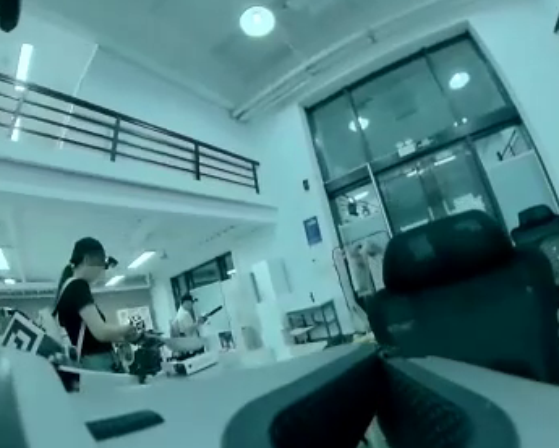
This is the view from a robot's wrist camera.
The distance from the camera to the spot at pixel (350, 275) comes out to 369 cm.
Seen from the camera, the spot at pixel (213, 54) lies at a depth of 484 cm.
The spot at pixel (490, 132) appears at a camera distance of 267 cm.
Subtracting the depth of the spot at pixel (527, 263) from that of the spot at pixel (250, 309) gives 423 cm.
